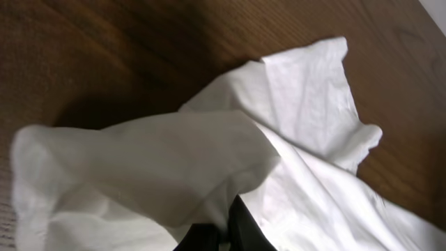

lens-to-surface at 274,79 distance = 21.5 cm.
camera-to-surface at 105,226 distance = 13.8 cm.
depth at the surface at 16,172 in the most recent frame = 12.2 cm.
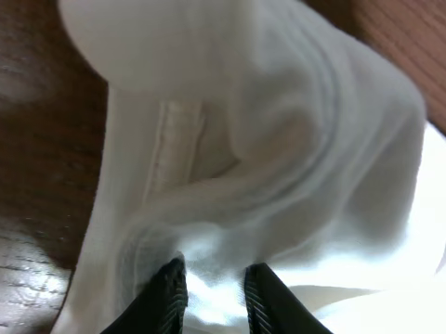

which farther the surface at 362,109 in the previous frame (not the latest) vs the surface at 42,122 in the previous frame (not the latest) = The surface at 362,109 in the previous frame (not the latest).
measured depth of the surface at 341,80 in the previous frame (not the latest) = 26.7 cm.
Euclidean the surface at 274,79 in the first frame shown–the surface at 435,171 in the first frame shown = 40.1 cm.
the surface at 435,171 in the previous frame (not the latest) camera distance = 40.2 cm.
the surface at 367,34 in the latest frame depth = 9.2 cm.
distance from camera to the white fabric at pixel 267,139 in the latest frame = 8.4 cm.
